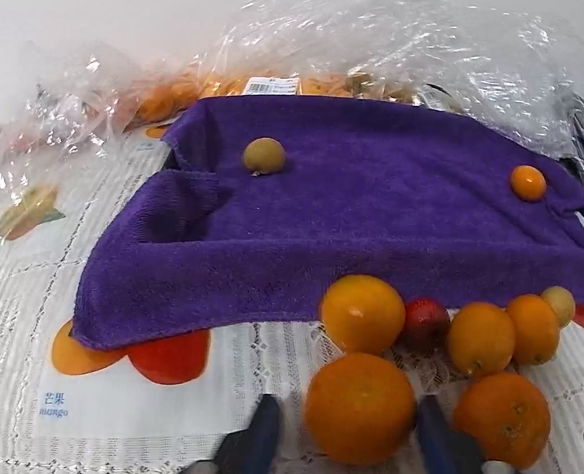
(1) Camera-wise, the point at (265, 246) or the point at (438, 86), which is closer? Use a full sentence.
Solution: The nearer to the camera, of the point at (265, 246) and the point at (438, 86), is the point at (265, 246).
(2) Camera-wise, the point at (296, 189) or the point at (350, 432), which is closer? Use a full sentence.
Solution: The nearer to the camera, of the point at (296, 189) and the point at (350, 432), is the point at (350, 432).
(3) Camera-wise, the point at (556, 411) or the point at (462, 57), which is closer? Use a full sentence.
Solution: The nearer to the camera, of the point at (556, 411) and the point at (462, 57), is the point at (556, 411).
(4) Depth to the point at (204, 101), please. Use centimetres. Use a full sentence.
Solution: The depth of the point at (204, 101) is 28.5 centimeters.
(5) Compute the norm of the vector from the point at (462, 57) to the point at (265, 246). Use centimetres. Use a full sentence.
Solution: The straight-line distance between the point at (462, 57) and the point at (265, 246) is 34.7 centimeters.
